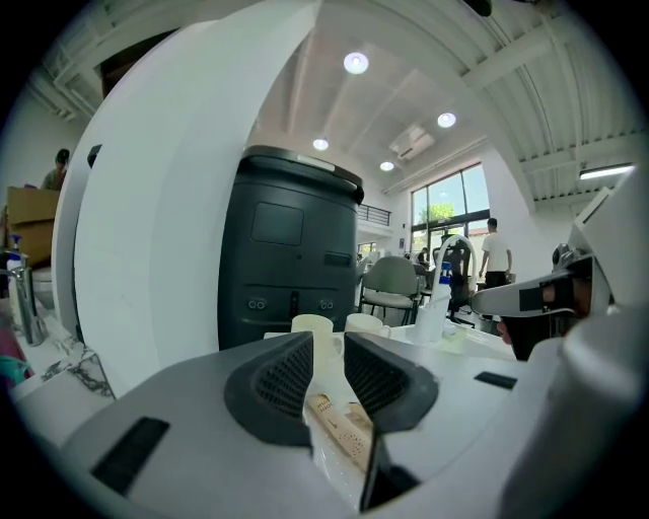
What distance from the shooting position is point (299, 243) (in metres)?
0.48

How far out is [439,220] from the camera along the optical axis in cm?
496.1

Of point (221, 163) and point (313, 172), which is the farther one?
point (313, 172)

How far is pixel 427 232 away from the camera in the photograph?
5.41 m

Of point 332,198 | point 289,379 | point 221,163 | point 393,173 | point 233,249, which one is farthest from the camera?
point 393,173

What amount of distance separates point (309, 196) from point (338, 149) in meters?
6.28

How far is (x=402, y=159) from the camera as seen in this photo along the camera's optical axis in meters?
5.02

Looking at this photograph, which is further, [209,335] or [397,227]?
[397,227]

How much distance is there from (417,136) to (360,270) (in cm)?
544.4

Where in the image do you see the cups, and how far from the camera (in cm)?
(311, 326), 30.9 cm

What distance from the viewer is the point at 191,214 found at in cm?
19.6

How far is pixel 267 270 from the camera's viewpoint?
0.44 m

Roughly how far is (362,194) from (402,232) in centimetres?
654.3

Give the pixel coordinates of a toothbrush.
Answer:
(340, 426)

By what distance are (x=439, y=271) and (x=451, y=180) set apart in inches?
259.25

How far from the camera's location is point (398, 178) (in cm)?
574.8

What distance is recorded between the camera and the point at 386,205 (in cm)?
657.2

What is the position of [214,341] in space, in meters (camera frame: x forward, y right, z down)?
(0.317, -0.288, 0.215)

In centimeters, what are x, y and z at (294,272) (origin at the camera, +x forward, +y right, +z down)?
(47.5, -9.9, 4.4)
